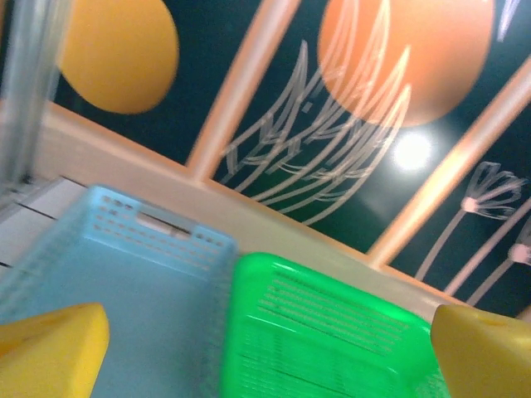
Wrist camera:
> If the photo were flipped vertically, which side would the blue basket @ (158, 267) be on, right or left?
Left
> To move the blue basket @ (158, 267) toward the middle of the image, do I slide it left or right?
Right
